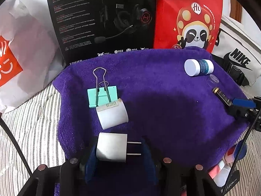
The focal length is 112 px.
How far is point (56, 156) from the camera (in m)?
0.123
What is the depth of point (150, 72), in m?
0.194
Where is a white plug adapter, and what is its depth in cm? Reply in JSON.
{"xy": [112, 147], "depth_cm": 9.9}
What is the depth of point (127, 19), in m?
0.164
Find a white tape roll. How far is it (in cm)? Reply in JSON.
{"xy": [113, 114], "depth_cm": 11.9}
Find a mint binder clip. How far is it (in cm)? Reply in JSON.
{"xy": [102, 95], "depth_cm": 14.9}
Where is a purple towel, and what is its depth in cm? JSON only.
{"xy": [158, 86], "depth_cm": 17.4}
